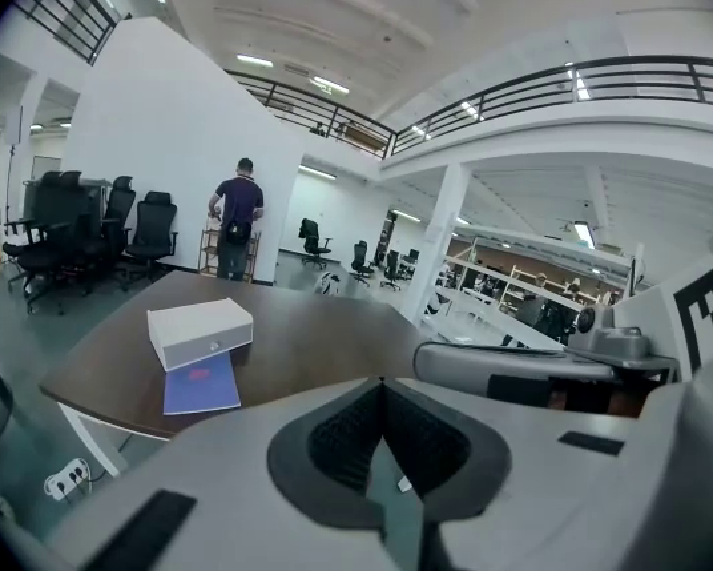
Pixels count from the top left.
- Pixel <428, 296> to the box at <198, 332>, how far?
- Around 2.66 m.
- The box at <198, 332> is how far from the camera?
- Around 0.42 m.
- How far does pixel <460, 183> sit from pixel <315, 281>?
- Around 3.14 m.
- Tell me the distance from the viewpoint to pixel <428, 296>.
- Around 2.68 m.
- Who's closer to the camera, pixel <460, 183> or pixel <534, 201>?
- Pixel <460, 183>.
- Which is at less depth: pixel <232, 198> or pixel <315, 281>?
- Pixel <232, 198>.
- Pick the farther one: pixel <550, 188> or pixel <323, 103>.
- Pixel <323, 103>.
